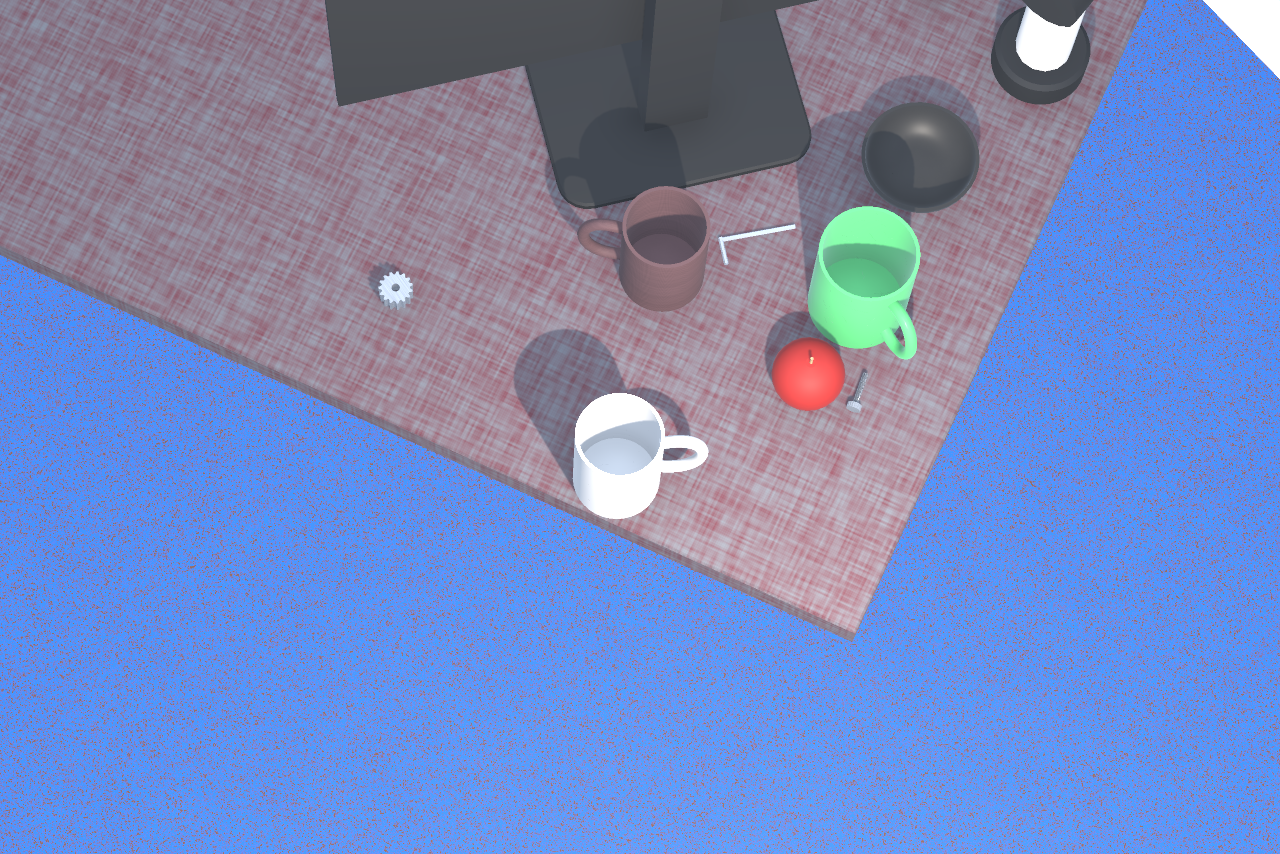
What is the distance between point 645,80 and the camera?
2819mm

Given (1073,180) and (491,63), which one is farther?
(1073,180)

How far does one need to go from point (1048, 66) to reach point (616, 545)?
0.89 m

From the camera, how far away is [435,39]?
268.5 cm

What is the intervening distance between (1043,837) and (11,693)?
106.2 centimetres

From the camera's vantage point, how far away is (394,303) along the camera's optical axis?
2840 mm

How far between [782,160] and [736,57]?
102 mm

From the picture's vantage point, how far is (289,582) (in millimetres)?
3557

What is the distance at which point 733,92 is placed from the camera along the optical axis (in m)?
2.91

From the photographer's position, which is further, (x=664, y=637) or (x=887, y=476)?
(x=664, y=637)

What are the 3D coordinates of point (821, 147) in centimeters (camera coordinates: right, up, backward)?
(15.4, 23.6, -290.8)

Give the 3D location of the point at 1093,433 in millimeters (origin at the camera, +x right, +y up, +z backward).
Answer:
(480, -7, -3639)

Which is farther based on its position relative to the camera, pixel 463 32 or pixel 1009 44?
pixel 1009 44

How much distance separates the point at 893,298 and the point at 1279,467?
3.313 feet

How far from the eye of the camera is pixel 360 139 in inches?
114.02

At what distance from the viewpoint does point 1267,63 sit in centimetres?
263.3

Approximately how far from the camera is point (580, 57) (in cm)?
291.6
